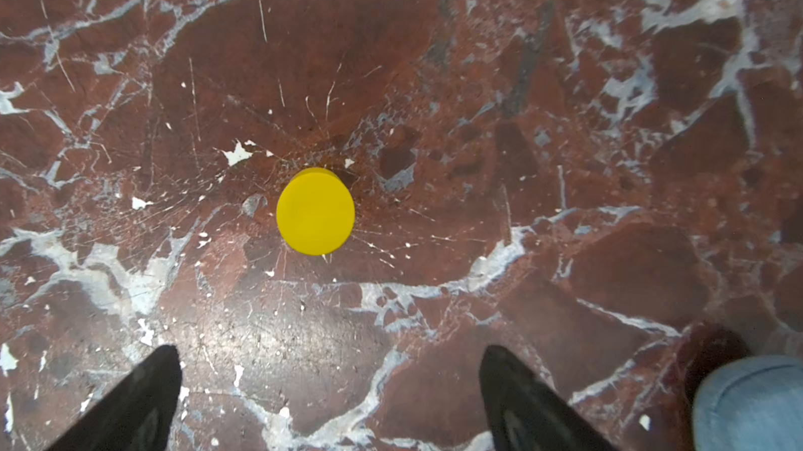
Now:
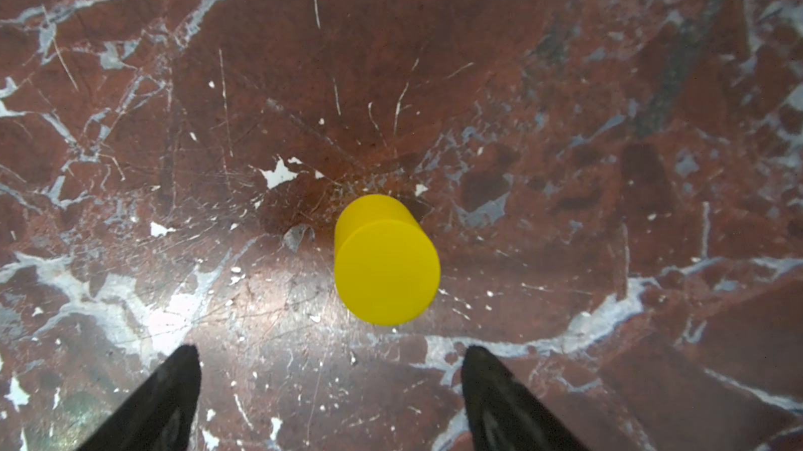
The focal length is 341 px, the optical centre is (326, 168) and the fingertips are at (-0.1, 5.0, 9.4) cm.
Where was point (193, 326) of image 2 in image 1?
[167, 286]
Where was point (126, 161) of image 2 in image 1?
[113, 147]
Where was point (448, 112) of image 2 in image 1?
[365, 102]
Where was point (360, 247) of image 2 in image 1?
[291, 199]
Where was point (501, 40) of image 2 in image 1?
[401, 49]
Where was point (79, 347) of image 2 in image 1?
[65, 311]
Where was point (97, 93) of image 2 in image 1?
[90, 93]
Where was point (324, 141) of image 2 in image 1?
[273, 127]
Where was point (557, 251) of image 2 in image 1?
[456, 207]
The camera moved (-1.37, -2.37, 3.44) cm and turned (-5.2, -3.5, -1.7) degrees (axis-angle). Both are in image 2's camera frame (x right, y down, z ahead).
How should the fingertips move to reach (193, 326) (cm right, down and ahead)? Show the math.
Same point in image 1: (167, 286)
Lens distortion: small
Corrected for the turn = (167, 286) rotated by (5.2, 3.5, 1.7) degrees = (193, 246)
Disparity in y = 246 − 326 = -80 px
Pixels from centre = 246 − 168 = 78 px
Depth = (focal length × move down − pixels from centre × move ahead) / disparity = (341 × (-2.37) − 78 × 3.44) / (-80) = (-808.17 − 268.32) / (-80) = -1076.49 / (-80) = 13.5 cm
Right of the camera ≈ -5.2 cm
Down from the camera ≈ 5.9 cm
From the fingertips = (right, down, depth) − fingertips = (-5.2, 5.9, 13.5) − (-0.1, 5.0, 9.4) = (-5.1, 0.9, 4.1) cm
Between the fingers? no
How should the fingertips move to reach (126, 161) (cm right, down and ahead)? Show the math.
Same point in image 1: (113, 147)
Lens distortion: small
Corrected for the turn = (113, 147) rotated by (5.2, 3.5, 1.7) degrees = (140, 111)
Disparity in y = 111 − 161 = -50 px
Pixels from centre = 111 − 168 = -57 px
Depth = (focal length × move down − pixels from centre × move ahead) / disparity = (341 × (-2.37) − (-57) × 3.44) / (-50) = (-808.17 − (-196.08)) / (-50) = -612.09 / (-50) = 12.2 cm
Right of the camera = (x − centre x) × depth / focal length = (126 − 326) × 12.2 / 341 = -7.2 cm
Down from the camera = (y − centre y) × depth / focal length = (161 − 168) × 12.2 / 341 = -0.3 cm
From the fingertips = (right, down, depth) − fingertips = (-7.2, -0.3, 12.2) − (-0.1, 5.0, 9.4) = (-7.1, -5.3, 2.8) cm
Between the fingers? no
